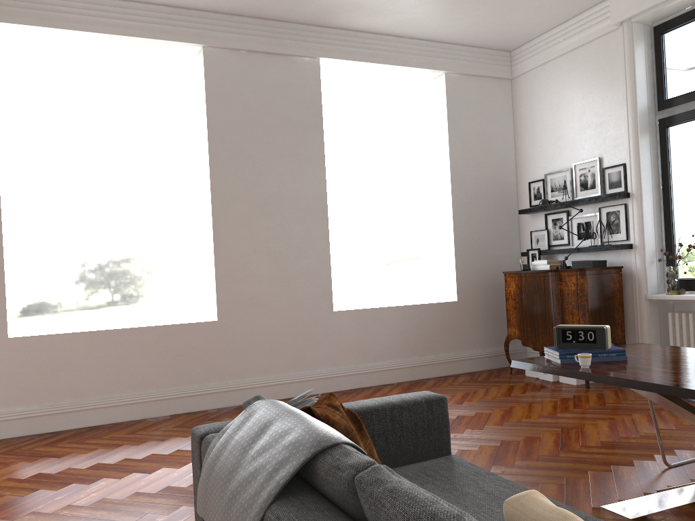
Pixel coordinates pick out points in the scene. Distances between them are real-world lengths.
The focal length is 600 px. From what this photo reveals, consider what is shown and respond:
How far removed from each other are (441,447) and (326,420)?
853 mm

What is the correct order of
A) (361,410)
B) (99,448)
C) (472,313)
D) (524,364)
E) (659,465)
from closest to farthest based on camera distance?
(361,410) < (524,364) < (659,465) < (99,448) < (472,313)

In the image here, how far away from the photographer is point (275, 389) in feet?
20.7

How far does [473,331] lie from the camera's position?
7.38 m

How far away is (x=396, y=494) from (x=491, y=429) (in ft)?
11.7

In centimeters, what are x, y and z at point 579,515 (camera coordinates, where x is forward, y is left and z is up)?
(212, -82, -86)

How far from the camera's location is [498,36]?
715 cm

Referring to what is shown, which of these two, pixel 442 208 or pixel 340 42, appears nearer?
pixel 340 42

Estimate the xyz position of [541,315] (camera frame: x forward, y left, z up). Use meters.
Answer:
(6.43, -2.08, -0.45)

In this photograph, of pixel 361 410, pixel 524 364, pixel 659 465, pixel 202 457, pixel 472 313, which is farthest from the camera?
pixel 472 313

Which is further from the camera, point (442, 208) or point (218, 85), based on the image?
point (442, 208)

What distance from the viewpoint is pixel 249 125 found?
6.26m

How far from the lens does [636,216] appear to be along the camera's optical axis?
6.08 m

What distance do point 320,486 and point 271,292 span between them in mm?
4651

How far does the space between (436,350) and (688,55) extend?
13.1ft

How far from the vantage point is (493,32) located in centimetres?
700

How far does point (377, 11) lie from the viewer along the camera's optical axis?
247 inches

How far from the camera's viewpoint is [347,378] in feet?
21.8

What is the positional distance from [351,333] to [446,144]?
261cm

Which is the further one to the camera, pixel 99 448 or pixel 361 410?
pixel 99 448

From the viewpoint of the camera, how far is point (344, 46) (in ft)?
21.9

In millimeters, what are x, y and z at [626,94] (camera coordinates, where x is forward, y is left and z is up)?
(6118, -2833, 1821)

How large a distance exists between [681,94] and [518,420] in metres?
3.64
